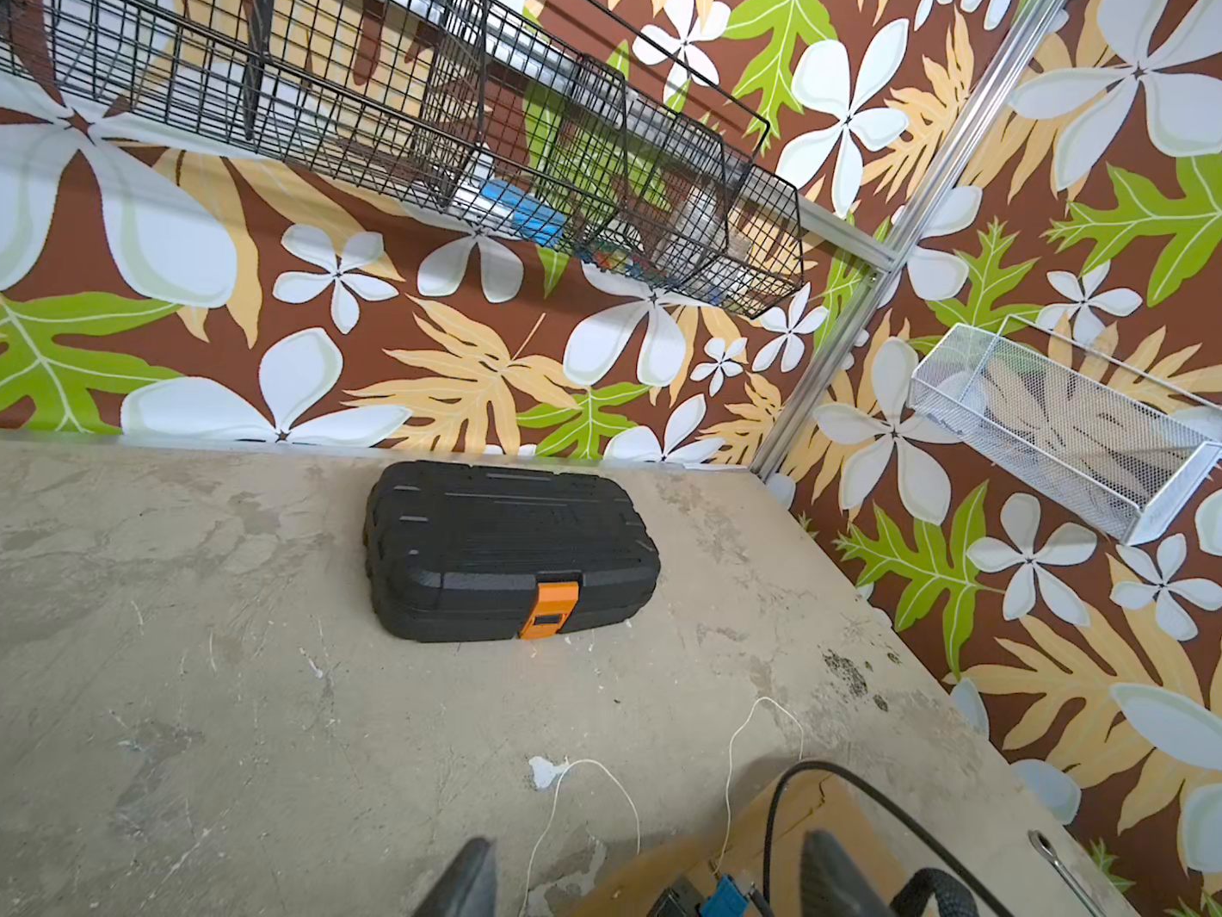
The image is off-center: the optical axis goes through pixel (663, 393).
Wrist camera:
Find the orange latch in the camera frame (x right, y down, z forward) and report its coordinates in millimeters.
(-84, 151, 448)
